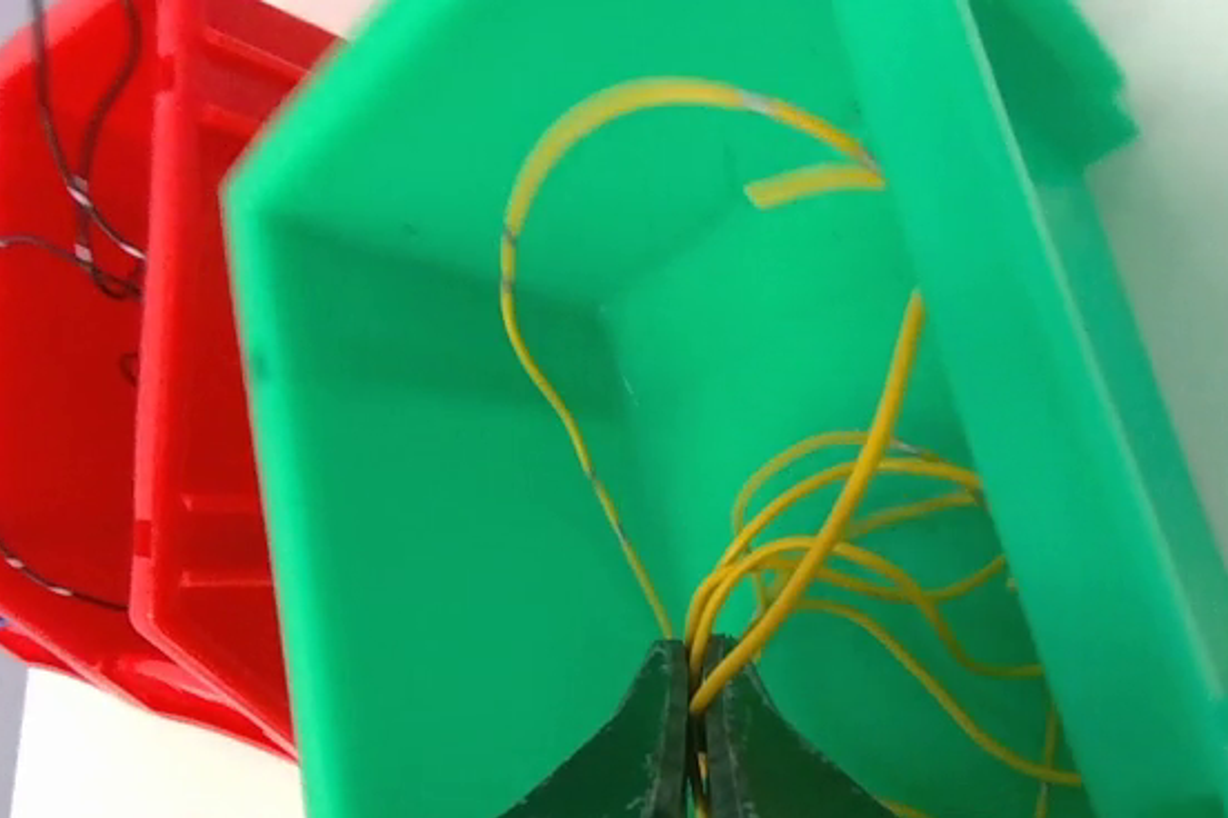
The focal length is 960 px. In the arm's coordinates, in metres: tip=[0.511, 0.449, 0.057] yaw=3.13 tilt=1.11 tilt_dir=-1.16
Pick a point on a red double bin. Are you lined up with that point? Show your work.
Red double bin: at (87, 398)
Spot straight below the gripper: (818, 634)
Offset right in the image ≈ -0.206 m
Offset up in the image ≈ 0.063 m
Image right, in the arm's axes = (cos(yaw), sin(yaw)) = (cos(3.13), sin(3.13)) = (-1.000, 0.012)
Image up, in the arm's axes = (-sin(yaw), cos(yaw)) = (-0.012, -1.000)
Move = offset right · image right + offset up · image up = -0.206 · (-1.000, 0.012) + 0.063 · (-0.012, -1.000) = (0.205, -0.065) m
New position = tip + move = (0.511, 0.449) + (0.205, -0.065) = (0.716, 0.384) m
Distance to move = √(0.205² + (-0.065)²) = 0.215 m
Lined up (within 0.02 m)? 0.215 ≥ 0.02, so no
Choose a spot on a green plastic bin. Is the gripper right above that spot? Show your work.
Green plastic bin: at (710, 305)
Spot straight below the gripper: (818, 634)
Offset right in the image ≈ -0.024 m
Offset up in the image ≈ 0.067 m
Image right, in the arm's axes = (cos(yaw), sin(yaw)) = (cos(3.13), sin(3.13)) = (-1.000, 0.012)
Image up, in the arm's axes = (-sin(yaw), cos(yaw)) = (-0.012, -1.000)
Move = offset right · image right + offset up · image up = -0.024 · (-1.000, 0.012) + 0.067 · (-0.012, -1.000) = (0.023, -0.067) m
New position = tip + move = (0.511, 0.449) + (0.023, -0.067) = (0.534, 0.382) m
Distance to move = √(0.023² + (-0.067)²) = 0.071 m
Lined up (within 0.02 m)? 0.071 ≥ 0.02, so no
